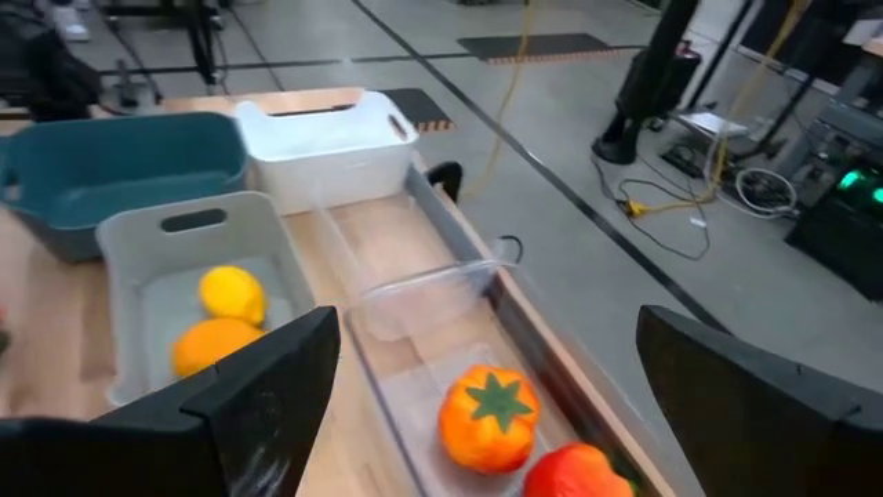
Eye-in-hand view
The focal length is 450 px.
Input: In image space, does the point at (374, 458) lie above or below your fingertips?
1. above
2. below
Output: 2
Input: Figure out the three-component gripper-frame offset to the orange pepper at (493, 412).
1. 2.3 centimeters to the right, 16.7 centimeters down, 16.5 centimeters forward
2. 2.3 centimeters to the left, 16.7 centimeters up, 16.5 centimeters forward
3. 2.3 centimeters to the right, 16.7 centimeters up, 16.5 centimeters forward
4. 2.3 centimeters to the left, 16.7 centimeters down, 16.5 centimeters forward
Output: 1
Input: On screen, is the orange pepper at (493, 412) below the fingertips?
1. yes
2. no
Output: 1
